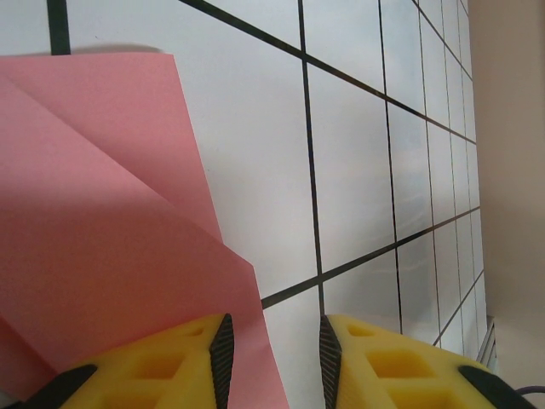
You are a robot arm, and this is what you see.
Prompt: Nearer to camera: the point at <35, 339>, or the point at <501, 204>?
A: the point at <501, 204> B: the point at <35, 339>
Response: B

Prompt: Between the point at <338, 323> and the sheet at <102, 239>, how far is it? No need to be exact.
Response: 2 in

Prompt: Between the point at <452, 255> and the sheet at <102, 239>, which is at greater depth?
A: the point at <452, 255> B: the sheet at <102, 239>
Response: A

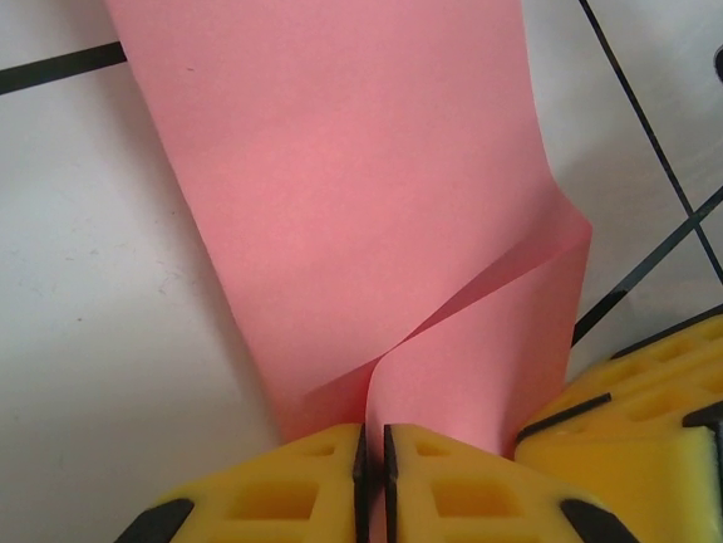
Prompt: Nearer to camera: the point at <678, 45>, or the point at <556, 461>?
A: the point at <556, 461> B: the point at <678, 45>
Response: A

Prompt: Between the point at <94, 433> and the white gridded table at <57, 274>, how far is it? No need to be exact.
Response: 1 in

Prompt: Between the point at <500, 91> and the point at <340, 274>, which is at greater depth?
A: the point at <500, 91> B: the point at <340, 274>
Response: A

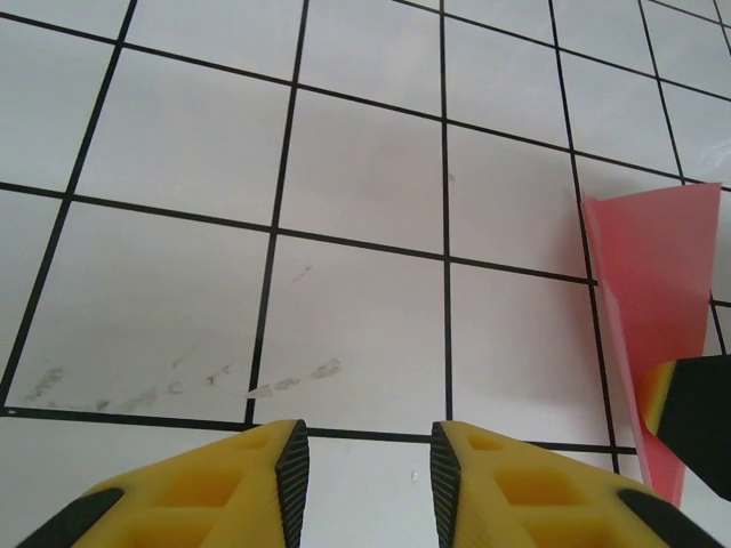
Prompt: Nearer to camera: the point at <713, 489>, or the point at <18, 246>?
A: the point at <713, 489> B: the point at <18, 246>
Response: A

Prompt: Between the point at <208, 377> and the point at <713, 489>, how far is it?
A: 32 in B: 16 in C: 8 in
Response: C

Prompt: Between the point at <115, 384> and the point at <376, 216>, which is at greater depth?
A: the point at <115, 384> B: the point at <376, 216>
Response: B

